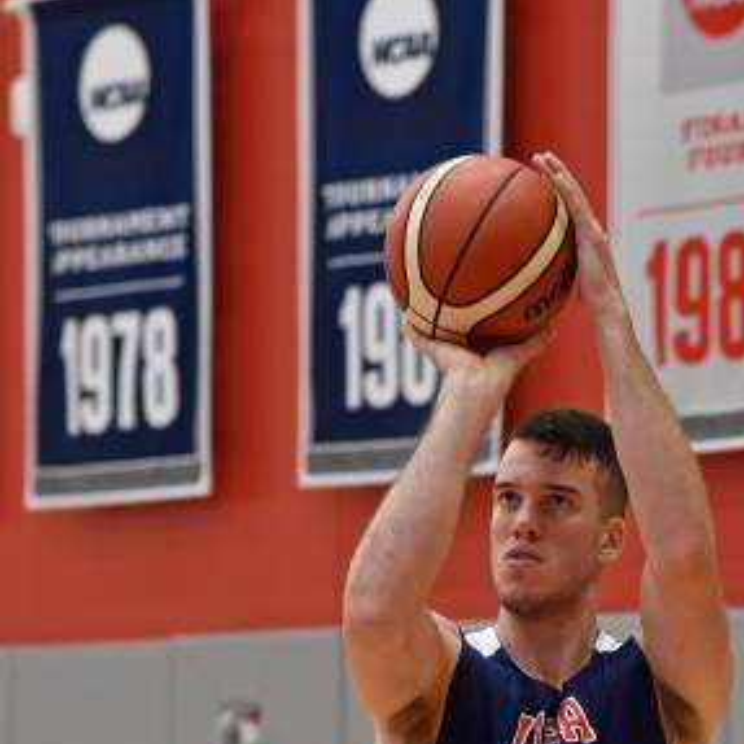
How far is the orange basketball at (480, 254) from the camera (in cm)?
670.2
